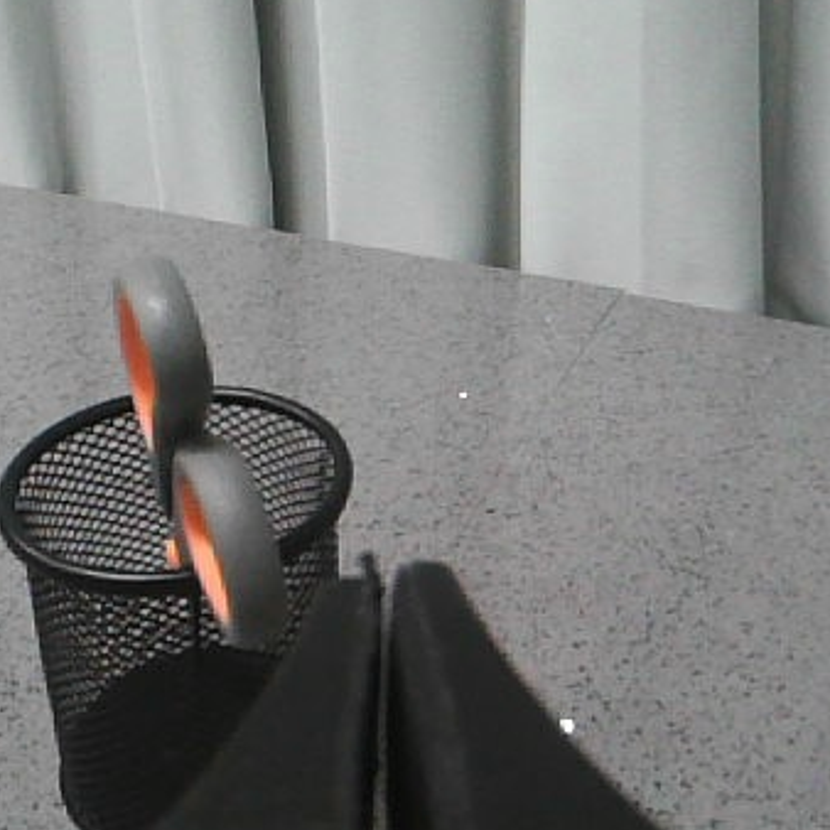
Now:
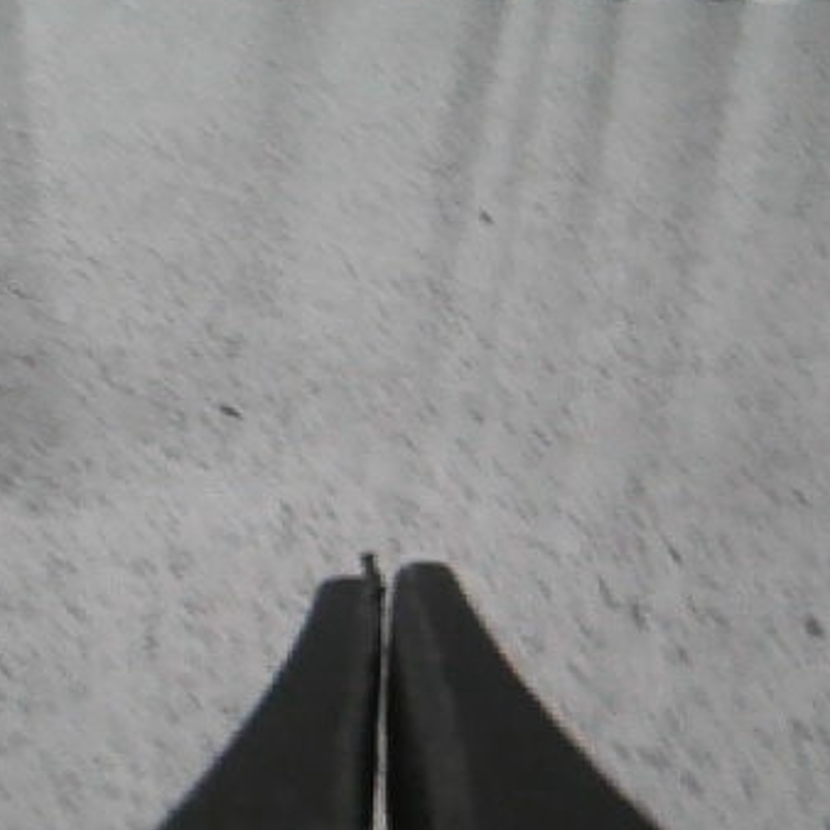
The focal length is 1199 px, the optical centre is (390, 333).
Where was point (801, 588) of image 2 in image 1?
out of view
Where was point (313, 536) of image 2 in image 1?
out of view
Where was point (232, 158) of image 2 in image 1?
[723, 581]
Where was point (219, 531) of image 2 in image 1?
out of view
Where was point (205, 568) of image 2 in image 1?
out of view
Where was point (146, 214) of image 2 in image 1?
[644, 649]
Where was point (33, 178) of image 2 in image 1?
[541, 573]
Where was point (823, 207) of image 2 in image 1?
out of view
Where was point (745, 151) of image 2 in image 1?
out of view
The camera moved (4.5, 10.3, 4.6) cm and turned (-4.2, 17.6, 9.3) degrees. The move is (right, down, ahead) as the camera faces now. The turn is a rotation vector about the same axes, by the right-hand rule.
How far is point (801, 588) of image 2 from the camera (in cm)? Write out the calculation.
In image 1: out of view, so can't triangulate
Depth by eye ≈ 22.0 cm
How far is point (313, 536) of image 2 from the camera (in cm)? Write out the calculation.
In image 1: out of view, so can't triangulate
Depth by eye ≈ 23.1 cm
